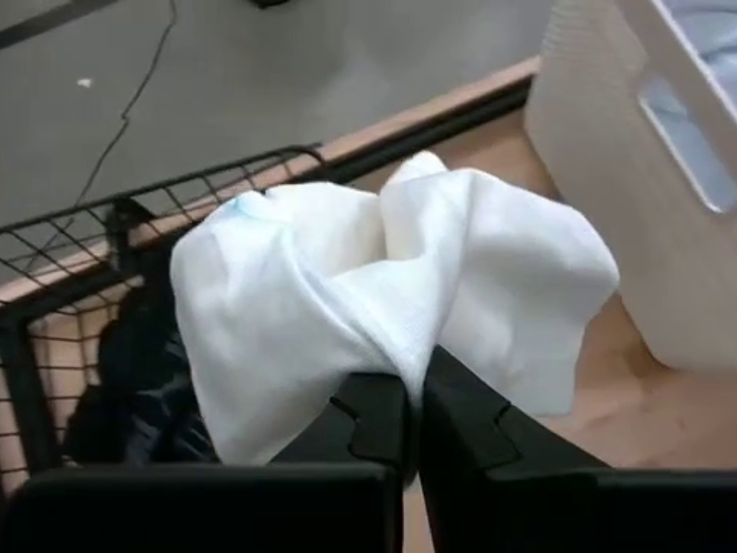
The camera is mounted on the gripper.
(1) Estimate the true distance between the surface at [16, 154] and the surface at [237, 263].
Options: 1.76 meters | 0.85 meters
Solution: 1.76 meters
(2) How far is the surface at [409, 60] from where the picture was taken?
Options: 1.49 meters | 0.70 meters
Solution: 1.49 meters
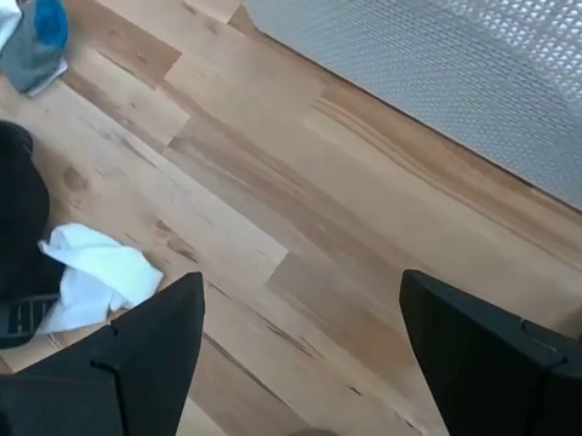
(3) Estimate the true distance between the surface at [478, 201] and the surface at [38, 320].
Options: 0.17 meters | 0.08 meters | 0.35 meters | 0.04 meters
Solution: 0.35 meters
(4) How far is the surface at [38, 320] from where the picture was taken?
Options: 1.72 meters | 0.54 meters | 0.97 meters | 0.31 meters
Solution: 0.31 meters
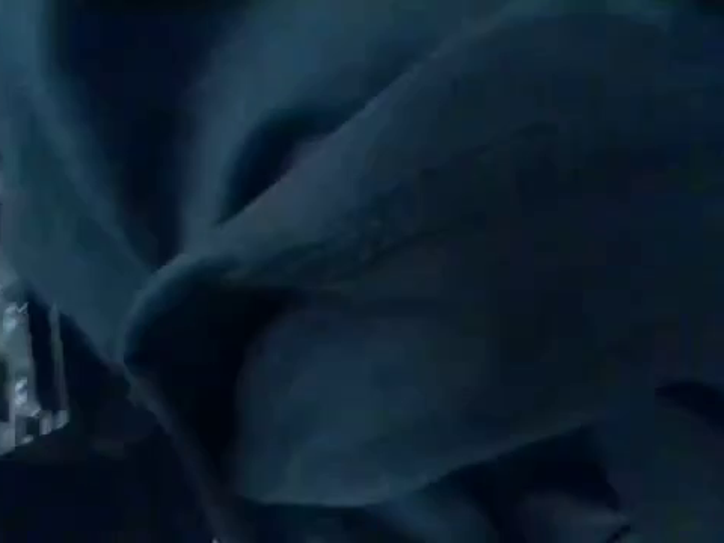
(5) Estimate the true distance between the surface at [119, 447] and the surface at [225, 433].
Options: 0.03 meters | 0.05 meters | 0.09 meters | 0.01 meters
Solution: 0.03 meters
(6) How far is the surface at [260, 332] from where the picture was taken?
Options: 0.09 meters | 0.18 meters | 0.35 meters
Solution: 0.09 meters
